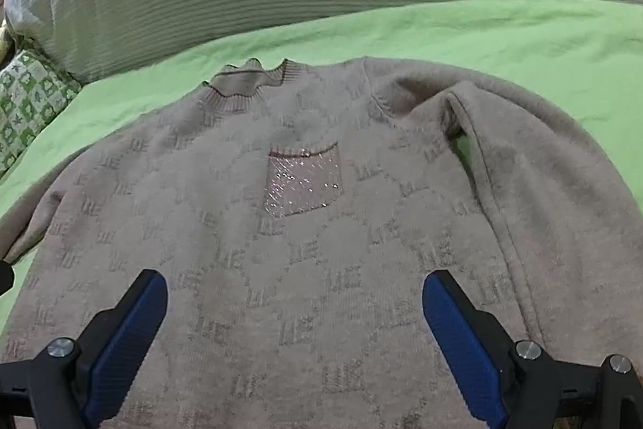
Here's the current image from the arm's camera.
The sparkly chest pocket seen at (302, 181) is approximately 7.3 cm in width.
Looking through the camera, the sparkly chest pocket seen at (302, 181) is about 34.1 cm away.
